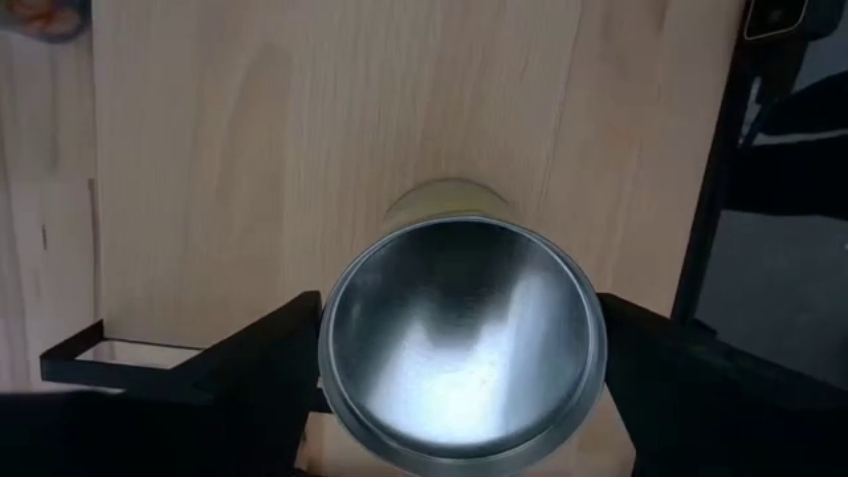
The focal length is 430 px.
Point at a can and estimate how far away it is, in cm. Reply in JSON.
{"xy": [461, 347], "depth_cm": 10.8}
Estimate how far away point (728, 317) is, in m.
0.366
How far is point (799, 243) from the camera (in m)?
0.346
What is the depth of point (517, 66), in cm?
17.7
